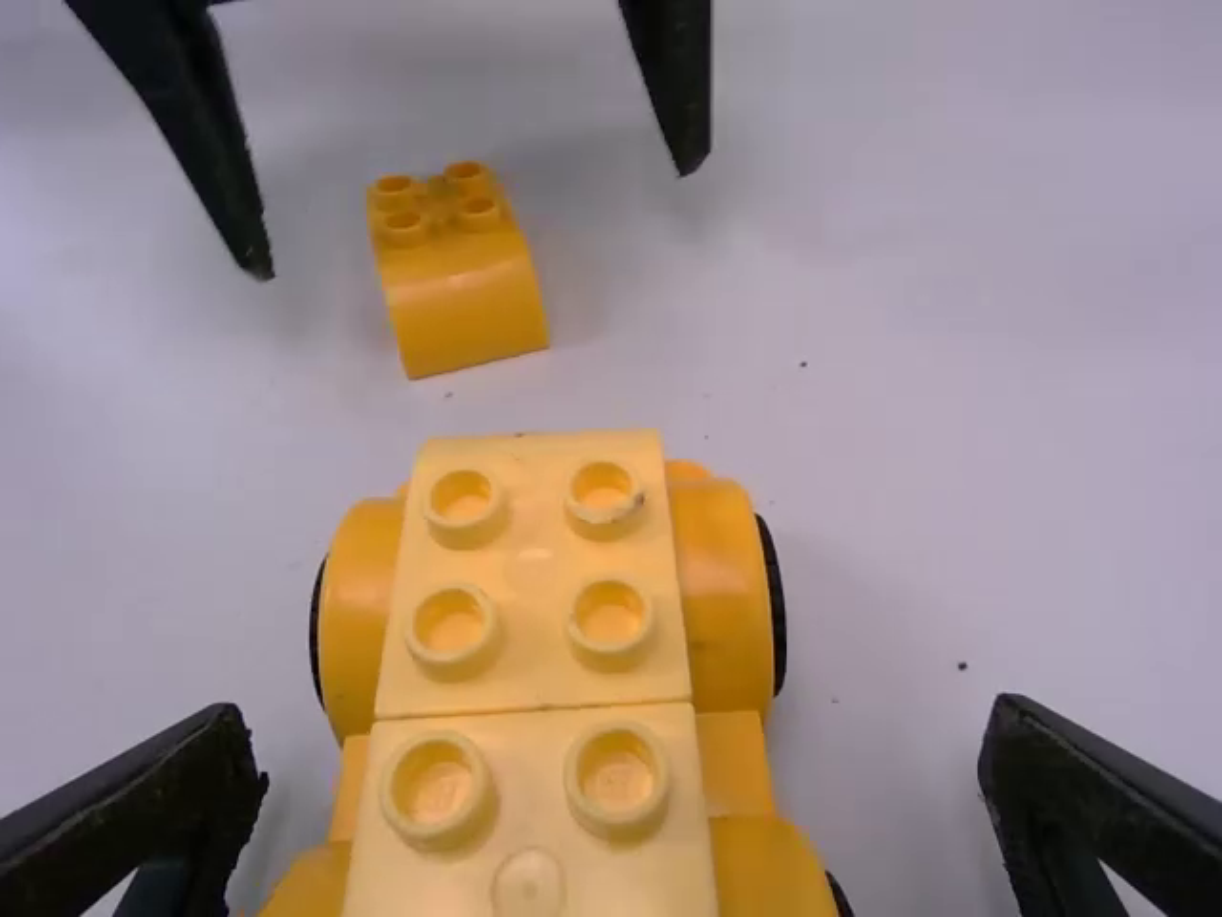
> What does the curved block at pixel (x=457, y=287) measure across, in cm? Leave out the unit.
3.2
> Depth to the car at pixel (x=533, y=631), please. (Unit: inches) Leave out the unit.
3.2
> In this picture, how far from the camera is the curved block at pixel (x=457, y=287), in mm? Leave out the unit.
157
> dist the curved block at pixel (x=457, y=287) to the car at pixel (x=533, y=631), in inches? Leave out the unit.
3.8
